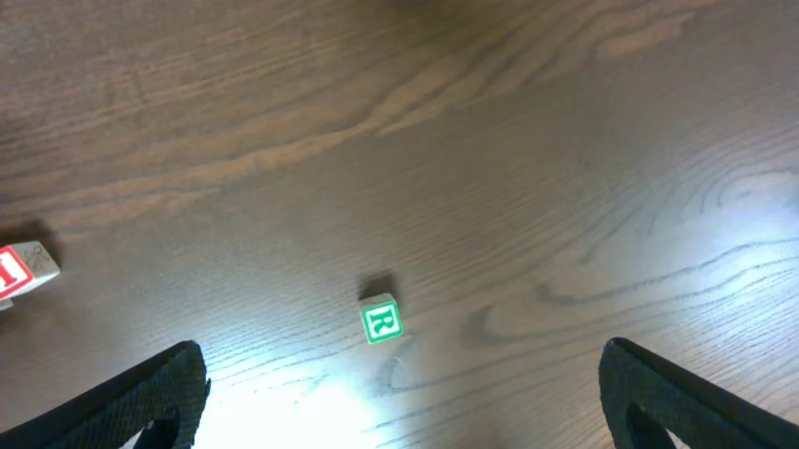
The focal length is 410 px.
Q: Test item: indicate whether the block at pixel <29, 268> is located left or right of the gripper. Format: JSON
A: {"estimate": "left"}
Q: If we only count the gripper's forward direction, how far is the green-marked cube at pixel <381, 313> from the fingertips? Measure in m. Format: JSON
A: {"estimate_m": 0.198}
Q: Right or left: which way to slide the gripper toward the green-marked cube at pixel <381, 313>? Format: JSON
A: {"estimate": "left"}
Q: Would the block at pixel <29, 268> remain out ahead of the end effector after it moves 0.1 m forward? Format: JSON
A: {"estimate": true}
